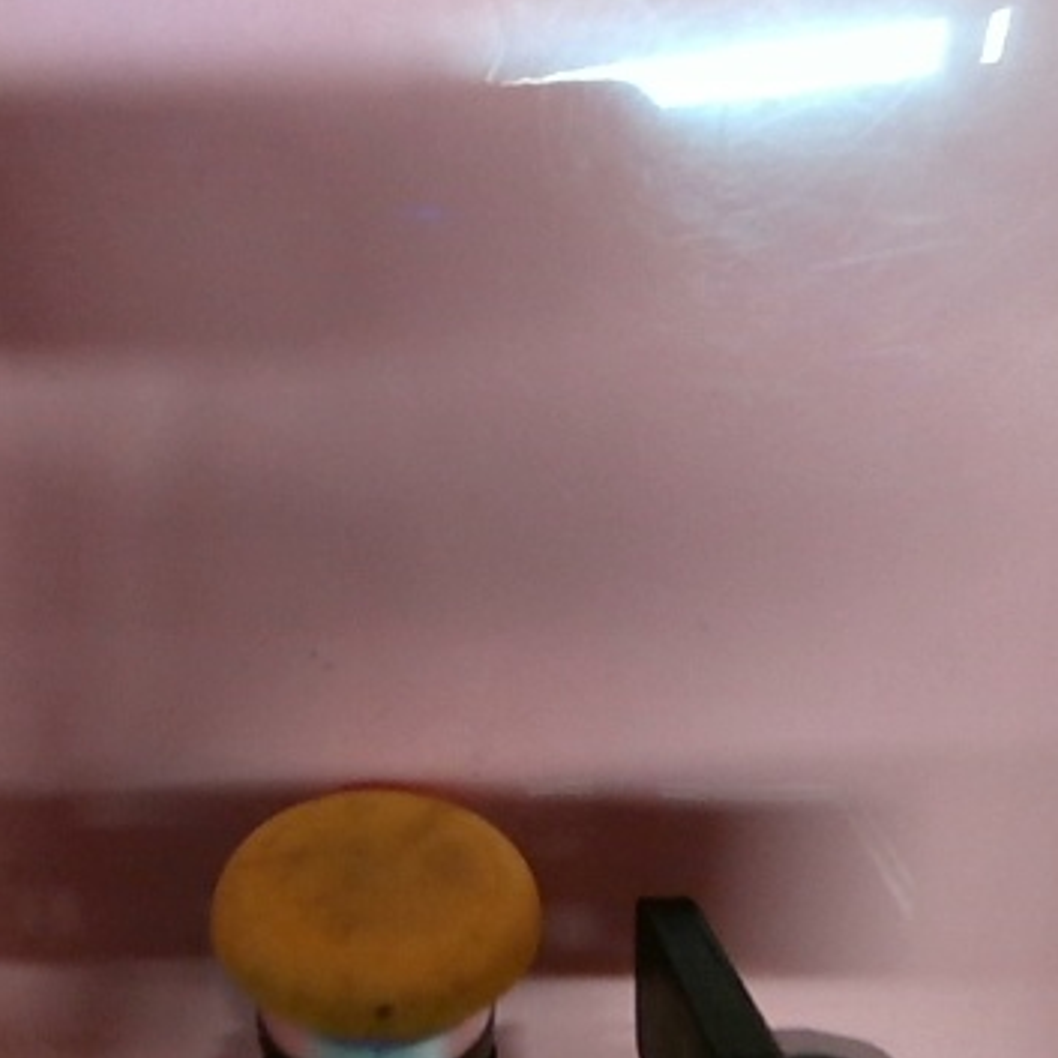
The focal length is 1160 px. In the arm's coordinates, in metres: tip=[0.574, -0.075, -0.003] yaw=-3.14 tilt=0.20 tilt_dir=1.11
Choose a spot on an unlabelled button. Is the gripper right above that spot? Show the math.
Unlabelled button: at (376, 948)
Spot straight below the gripper: (299, 939)
Error right in the picture ≈ 0.013 m
Error up in the picture ≈ 0.018 m
Picture right, in the arm's axes = (cos(yaw), sin(yaw)) = (cos(-3.14), sin(-3.14)) = (-1.000, -0.002)
Picture up, in the arm's axes = (-sin(yaw), cos(yaw)) = (0.002, -1.000)
Move = error right · picture right + error up · picture up = 0.013 · (-1.000, -0.002) + 0.018 · (0.002, -1.000) = (-0.013, -0.018) m
Target = tip + move = (0.574, -0.075) + (-0.013, -0.018) = (0.561, -0.093) m
Distance to move = √((-0.013)² + (-0.018)²) = 0.022 m
Lined up (within 0.02 m)? 0.022 ≥ 0.02, so no
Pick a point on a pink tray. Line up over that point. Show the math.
Pink tray: at (370, 247)
Spot straight below the gripper: (299, 939)
Error right in the picture ≈ 0.011 m
Error up in the picture ≈ 0.096 m
Picture right, in the arm's axes = (cos(yaw), sin(yaw)) = (cos(-3.14), sin(-3.14)) = (-1.000, -0.002)
Picture up, in the arm's axes = (-sin(yaw), cos(yaw)) = (0.002, -1.000)
Move = error right · picture right + error up · picture up = 0.011 · (-1.000, -0.002) + 0.096 · (0.002, -1.000) = (-0.011, -0.096) m
Target = tip + move = (0.574, -0.075) + (-0.011, -0.096) = (0.563, -0.171) m
Distance to move = √((-0.011)² + (-0.096)²) = 0.097 m
Already lined up (within 0.02 m)? 0.097 ≥ 0.02, so no
